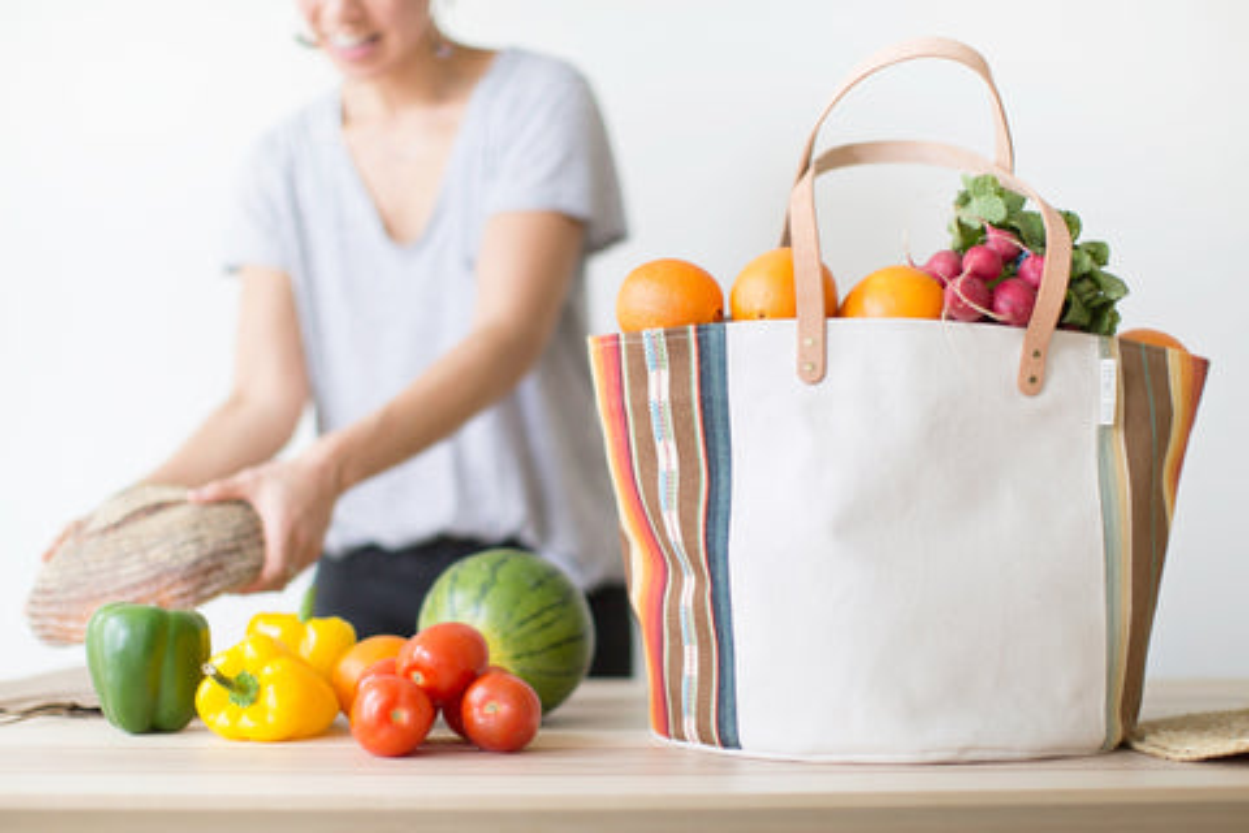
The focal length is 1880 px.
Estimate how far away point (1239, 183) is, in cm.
259.3
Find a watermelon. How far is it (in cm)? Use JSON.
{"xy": [519, 618], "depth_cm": 159.2}
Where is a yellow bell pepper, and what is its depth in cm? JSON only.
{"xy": [264, 693], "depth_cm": 147.9}
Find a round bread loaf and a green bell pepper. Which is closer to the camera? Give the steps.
Round bread loaf: at (144, 558), depth: about 174.8 cm
Green bell pepper: at (147, 665), depth: about 150.1 cm
Compare the depths: 150.1 < 174.8
Closer to the camera: green bell pepper
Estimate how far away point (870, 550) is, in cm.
134.2
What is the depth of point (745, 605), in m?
1.369
